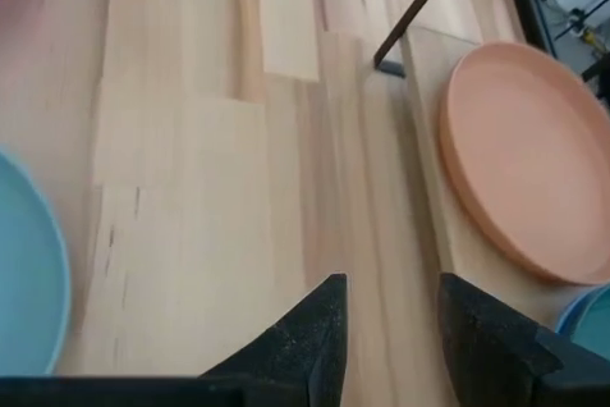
How far away along the pointing direction is the light teal plate at pixel (9,259) from the gripper fingertips?
(A) 66 mm
(B) 120 mm
Answer: (A)
distance left right from fingers to the light teal plate at pixel (9,259)?
(A) left 164 mm
(B) right 164 mm
Answer: (A)
